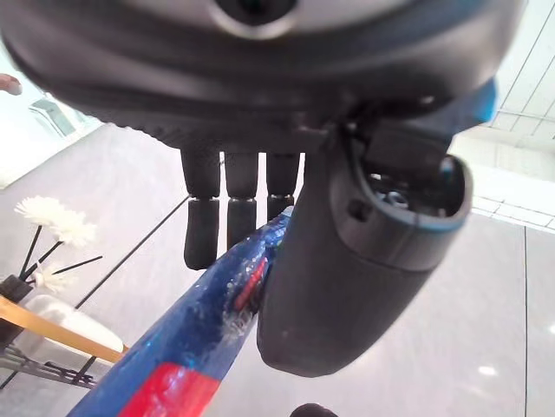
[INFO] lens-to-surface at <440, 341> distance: 80.0 cm
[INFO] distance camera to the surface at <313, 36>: 4.0 cm
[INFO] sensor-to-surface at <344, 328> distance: 7.2 cm
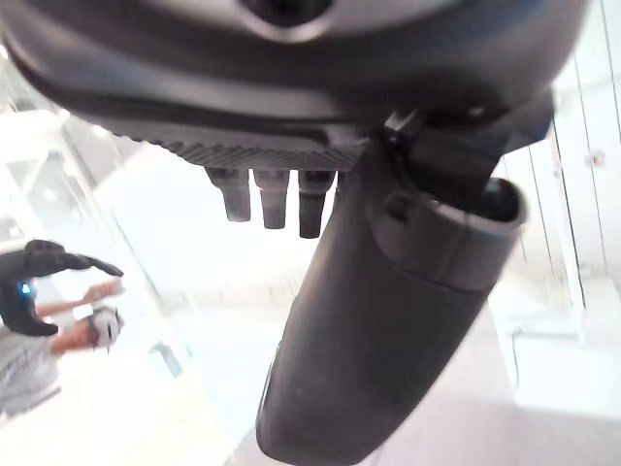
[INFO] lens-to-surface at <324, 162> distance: 8.2 cm
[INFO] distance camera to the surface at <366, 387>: 8.2 cm
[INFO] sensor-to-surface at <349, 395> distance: 8.5 cm
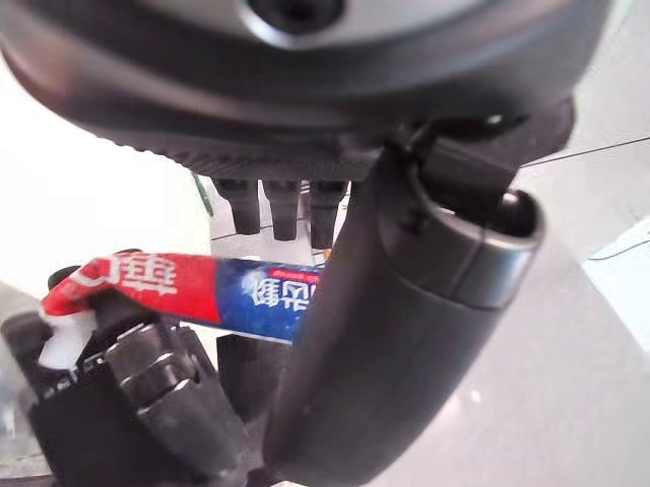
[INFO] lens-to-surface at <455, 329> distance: 6.4 cm
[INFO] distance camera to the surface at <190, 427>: 14.2 cm
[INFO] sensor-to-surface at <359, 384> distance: 7.5 cm
